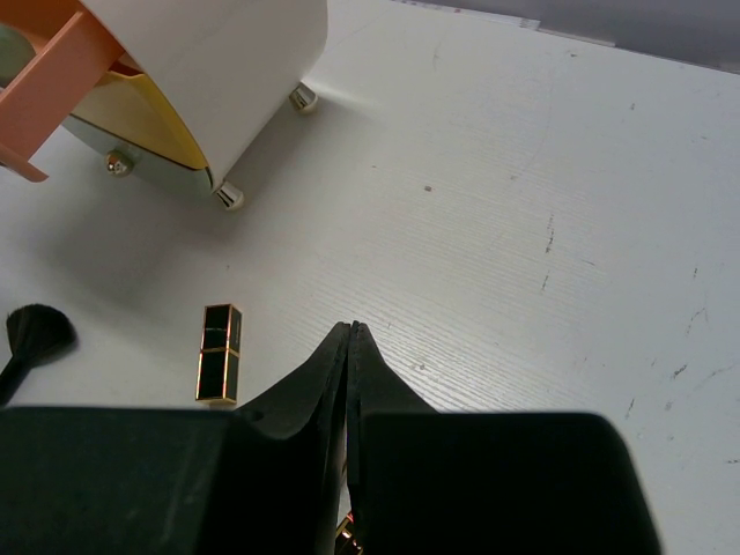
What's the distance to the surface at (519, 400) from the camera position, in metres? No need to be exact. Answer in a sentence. The estimated depth of the surface at (519, 400) from the camera is 0.32 m.
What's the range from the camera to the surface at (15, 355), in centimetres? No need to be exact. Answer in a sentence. The camera sees the surface at (15, 355) at a depth of 38 cm.
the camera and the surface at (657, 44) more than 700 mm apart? No.
